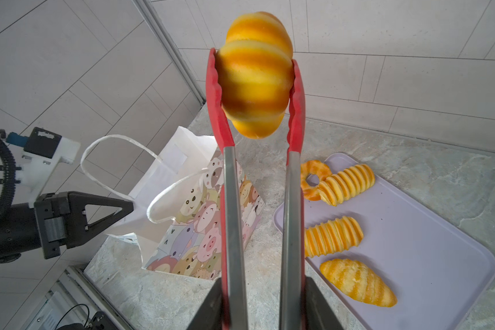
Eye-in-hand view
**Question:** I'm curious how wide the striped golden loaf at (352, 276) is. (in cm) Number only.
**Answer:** 6.6

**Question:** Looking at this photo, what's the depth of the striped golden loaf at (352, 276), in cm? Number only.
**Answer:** 37.7

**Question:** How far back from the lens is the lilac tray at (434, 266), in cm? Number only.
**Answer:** 38.9

